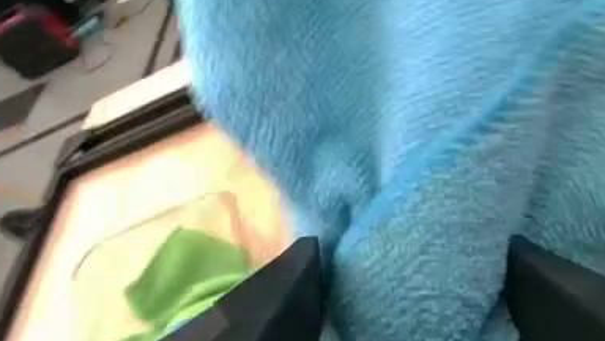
<question>How far away from the viewer does the sky-blue microfiber towel at (456, 95) sit?</question>
<answer>The sky-blue microfiber towel at (456, 95) appears at a camera distance of 9.3 centimetres.</answer>
<question>Lining up with the sky-blue microfiber towel at (456, 95) — what's the left/right and up/down move for the gripper?</question>
<answer>The lateral and vertical move bringing the gripper in line with the sky-blue microfiber towel at (456, 95) is 0.7 centimetres right and 3.8 centimetres up.</answer>
